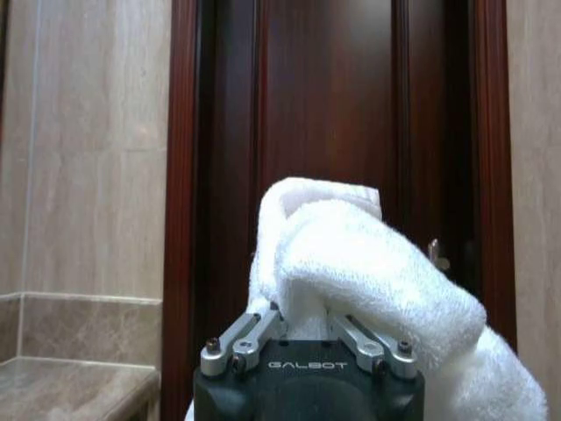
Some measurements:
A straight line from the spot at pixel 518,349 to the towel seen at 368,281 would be 721 millimeters long.
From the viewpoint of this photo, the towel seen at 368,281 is 164 millimeters away.
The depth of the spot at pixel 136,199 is 737 millimeters.
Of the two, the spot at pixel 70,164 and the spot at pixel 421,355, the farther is the spot at pixel 70,164.
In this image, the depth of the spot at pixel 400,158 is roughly 794 millimeters.
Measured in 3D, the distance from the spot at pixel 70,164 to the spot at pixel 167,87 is 300 millimeters.
